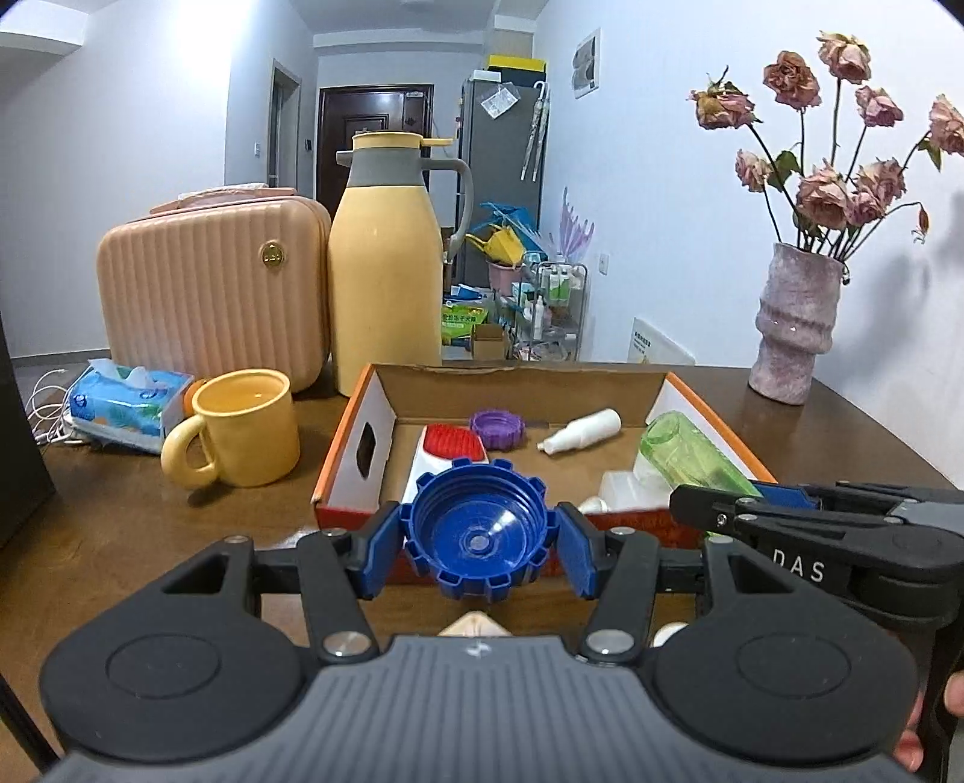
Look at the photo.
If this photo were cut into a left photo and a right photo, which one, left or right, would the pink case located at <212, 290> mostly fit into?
left
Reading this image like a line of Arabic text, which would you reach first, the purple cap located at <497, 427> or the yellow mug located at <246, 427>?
the purple cap
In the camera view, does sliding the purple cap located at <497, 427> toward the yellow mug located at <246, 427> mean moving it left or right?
left
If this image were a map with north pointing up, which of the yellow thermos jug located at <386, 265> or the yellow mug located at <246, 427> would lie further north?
the yellow thermos jug
